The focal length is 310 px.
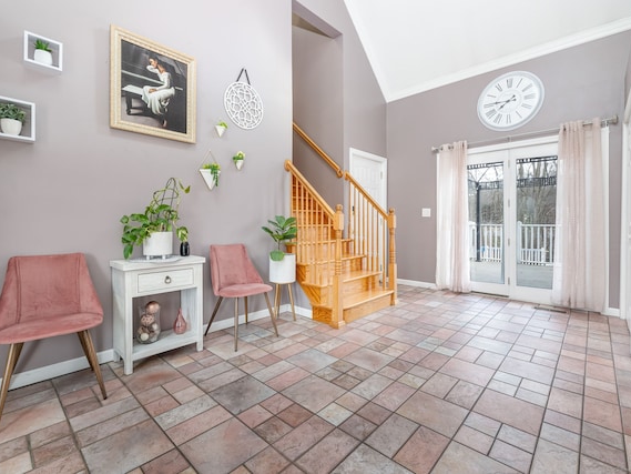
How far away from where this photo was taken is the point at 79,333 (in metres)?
1.95

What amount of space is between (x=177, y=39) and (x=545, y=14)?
163 inches

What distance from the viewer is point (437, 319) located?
343 centimetres

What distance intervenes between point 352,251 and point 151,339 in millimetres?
2736

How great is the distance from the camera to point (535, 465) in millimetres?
1358

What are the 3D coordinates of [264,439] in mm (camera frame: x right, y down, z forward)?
(-250, 991, 1534)

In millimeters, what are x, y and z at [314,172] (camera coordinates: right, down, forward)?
(-16, -996, 4840)

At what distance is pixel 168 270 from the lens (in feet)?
7.72

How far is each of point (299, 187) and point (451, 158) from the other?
2.33 meters

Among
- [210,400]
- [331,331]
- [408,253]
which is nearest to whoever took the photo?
[210,400]

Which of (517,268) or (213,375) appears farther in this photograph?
(517,268)

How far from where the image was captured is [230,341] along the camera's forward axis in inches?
110

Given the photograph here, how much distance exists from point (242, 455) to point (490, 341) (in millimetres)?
2362

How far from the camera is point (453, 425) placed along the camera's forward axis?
5.34ft

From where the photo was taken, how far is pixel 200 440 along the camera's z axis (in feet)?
5.01

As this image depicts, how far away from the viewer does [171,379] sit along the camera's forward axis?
84.0 inches

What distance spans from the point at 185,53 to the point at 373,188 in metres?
3.35

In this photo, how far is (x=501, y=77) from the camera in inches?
168

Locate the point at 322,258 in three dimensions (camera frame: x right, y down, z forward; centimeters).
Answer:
(8, 24, 352)

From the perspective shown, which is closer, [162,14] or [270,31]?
[162,14]

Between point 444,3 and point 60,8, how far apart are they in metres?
4.23

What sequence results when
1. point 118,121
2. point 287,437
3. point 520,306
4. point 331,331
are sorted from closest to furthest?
point 287,437 < point 118,121 < point 331,331 < point 520,306

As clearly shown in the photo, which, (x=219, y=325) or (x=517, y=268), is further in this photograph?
(x=517, y=268)
